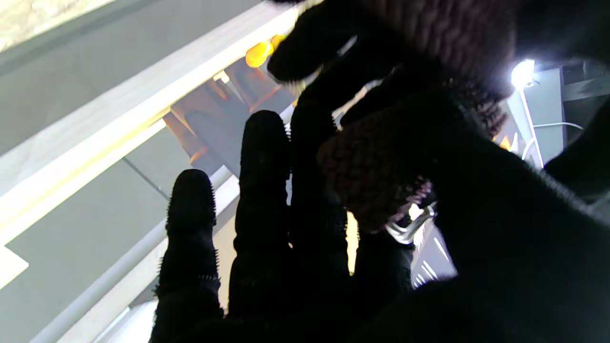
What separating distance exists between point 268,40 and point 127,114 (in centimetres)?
23.9

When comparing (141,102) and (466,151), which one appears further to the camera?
(141,102)

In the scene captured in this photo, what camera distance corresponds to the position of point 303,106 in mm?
107

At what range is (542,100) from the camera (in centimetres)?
277.9

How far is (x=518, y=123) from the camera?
96.5 cm

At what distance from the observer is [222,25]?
1.268 feet

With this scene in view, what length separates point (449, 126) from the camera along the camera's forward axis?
0.07 metres

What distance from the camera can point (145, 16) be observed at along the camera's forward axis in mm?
336

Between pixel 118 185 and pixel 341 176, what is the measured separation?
0.32m

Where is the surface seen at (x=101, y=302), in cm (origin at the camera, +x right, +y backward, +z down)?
(-22.7, -28.6, 14.6)

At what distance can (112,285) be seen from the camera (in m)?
0.29

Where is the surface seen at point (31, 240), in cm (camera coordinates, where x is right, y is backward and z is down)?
(-28.4, -26.4, 7.2)

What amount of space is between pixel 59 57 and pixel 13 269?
0.755 ft

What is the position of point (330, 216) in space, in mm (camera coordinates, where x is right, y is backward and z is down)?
(10, -104, 18)

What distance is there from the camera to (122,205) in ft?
1.00

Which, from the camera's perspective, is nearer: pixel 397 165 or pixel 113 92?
pixel 397 165

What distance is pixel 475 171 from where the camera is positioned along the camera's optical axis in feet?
0.20

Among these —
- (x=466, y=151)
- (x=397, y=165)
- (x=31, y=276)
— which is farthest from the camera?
(x=31, y=276)

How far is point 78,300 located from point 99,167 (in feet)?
0.48

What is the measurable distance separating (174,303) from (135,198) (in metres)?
0.27

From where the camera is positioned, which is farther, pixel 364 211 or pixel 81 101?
pixel 81 101

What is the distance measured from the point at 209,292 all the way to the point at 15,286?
30.2 cm

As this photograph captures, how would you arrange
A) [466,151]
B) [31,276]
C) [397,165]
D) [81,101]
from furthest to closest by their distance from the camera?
[81,101] → [31,276] → [397,165] → [466,151]
